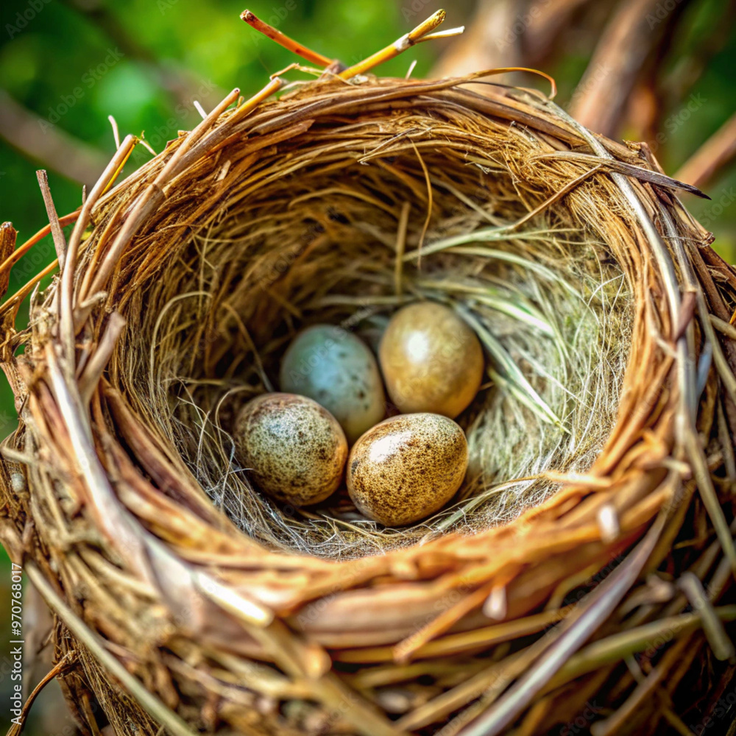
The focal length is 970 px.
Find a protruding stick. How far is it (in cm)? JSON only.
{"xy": [396, 46], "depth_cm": 16.7}
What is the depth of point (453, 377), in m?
0.189
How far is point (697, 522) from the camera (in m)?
0.140
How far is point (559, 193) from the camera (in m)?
0.167
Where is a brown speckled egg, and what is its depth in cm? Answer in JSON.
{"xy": [406, 468], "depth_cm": 17.2}
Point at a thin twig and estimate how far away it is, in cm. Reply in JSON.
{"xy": [285, 40], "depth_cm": 17.2}
